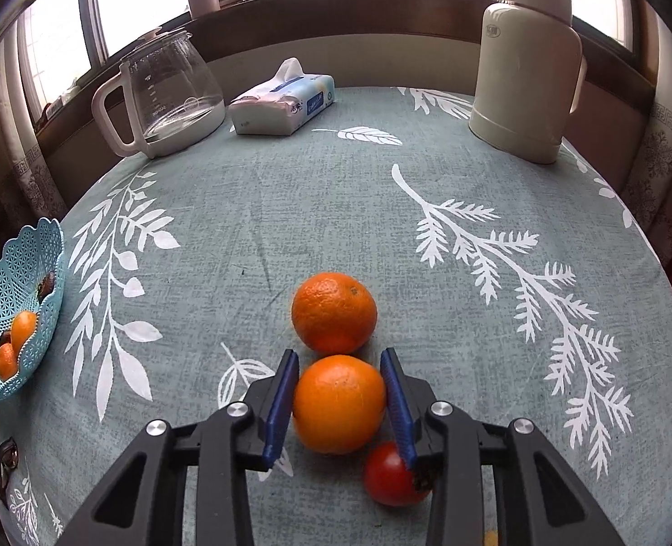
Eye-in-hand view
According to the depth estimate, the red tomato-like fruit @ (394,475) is 3.1 in from the camera.
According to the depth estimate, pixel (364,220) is 7.4 in from the camera.
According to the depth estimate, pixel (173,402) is 4.7 in from the camera.
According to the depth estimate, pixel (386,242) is 6.8 in from the camera.
